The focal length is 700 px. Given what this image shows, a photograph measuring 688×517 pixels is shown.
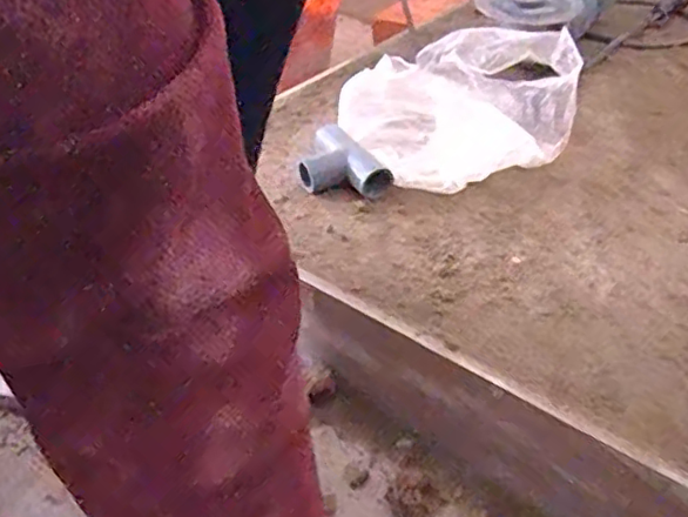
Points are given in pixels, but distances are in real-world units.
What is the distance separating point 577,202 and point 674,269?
0.310 ft

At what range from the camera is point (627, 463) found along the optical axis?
361mm

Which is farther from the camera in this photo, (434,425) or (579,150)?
(579,150)

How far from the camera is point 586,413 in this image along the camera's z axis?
37.7 centimetres

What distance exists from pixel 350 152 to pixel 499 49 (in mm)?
157

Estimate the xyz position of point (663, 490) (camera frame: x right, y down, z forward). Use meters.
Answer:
(0.162, 0.117, 0.354)

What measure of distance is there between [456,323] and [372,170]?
150mm

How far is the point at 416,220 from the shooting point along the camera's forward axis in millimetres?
524

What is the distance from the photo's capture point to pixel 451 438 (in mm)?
442

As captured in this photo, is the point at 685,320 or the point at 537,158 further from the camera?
the point at 537,158

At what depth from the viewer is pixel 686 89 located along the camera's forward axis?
68.8cm

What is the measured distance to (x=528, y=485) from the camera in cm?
41.6

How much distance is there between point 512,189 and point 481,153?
38 millimetres

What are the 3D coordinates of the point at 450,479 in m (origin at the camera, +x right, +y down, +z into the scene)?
(0.068, 0.141, 0.445)

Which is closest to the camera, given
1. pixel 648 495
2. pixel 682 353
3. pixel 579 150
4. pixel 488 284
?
pixel 648 495

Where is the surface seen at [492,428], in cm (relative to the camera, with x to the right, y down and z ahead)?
(8.8, 10.1, 41.5)

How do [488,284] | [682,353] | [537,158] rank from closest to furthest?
[682,353] < [488,284] < [537,158]

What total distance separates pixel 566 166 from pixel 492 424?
253 mm

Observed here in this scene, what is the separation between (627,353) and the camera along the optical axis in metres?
0.408

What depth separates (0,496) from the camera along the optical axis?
0.457 metres

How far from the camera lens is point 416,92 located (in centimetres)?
60.3

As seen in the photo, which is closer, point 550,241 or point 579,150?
point 550,241

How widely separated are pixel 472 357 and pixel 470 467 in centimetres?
7.8
